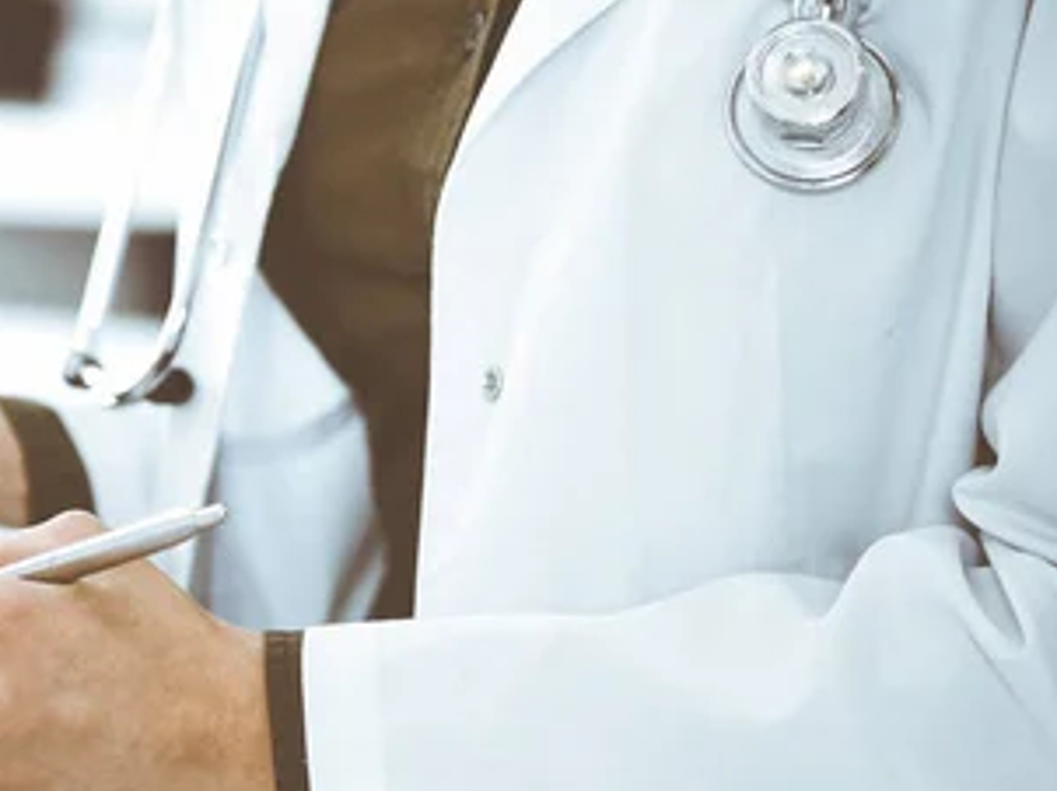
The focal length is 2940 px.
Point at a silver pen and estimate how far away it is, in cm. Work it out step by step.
Position in the image: (117, 547)
Endpoints: (1, 575), (225, 512)
Apparent span = sqrt((225 - 1)**2 + (575 - 512)**2) = 233 px
Actual span ~ 6.5 cm
Distance from the camera = focal length * actual span / apparent span = 2940 * 6.5 / 233 = 82.0 cm
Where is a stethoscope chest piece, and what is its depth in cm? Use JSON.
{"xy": [817, 89], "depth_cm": 84.1}
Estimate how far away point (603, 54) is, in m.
0.91
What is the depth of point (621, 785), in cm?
81.8
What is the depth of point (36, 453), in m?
1.12
